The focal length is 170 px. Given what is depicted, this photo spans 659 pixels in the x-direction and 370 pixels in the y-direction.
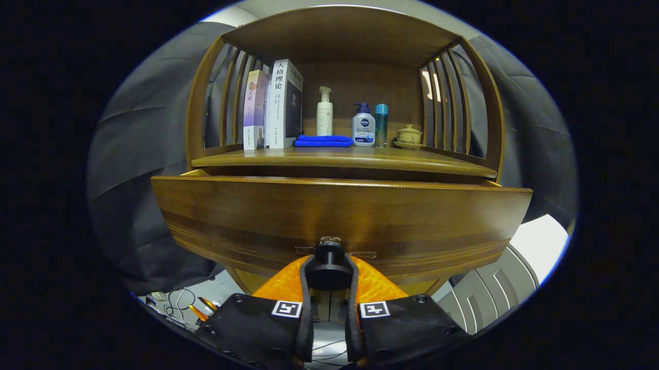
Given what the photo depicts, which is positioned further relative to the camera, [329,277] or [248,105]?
[248,105]

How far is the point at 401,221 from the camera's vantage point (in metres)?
0.133

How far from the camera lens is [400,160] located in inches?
7.93

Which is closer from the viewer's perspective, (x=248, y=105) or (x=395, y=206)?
(x=395, y=206)

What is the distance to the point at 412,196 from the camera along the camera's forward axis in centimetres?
12.4

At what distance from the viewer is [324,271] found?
107 millimetres

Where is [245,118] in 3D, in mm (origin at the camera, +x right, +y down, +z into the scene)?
(-200, -191, 312)

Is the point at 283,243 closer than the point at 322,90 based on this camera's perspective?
Yes

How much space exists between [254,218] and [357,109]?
0.491m

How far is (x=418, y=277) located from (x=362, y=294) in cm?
10.9

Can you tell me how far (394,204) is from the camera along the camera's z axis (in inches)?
5.02

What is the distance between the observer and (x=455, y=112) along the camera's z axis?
27.4 cm

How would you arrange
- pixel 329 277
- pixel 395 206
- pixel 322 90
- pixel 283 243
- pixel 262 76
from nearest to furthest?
pixel 329 277 → pixel 395 206 → pixel 283 243 → pixel 262 76 → pixel 322 90

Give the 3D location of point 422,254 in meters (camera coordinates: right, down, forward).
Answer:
(0.091, 0.073, 0.144)

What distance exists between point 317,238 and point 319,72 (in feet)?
1.937

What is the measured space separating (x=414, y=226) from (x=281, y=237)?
0.122 meters

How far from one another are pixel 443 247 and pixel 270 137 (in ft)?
1.236

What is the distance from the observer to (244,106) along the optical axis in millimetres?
302

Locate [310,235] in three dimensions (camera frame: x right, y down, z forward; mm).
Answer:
(-20, 44, 144)

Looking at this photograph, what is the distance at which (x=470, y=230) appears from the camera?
0.434ft

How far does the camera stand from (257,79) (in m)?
0.275

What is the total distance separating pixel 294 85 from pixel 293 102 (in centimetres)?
5.9

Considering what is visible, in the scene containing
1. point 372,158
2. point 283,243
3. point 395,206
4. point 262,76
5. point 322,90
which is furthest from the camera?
point 322,90
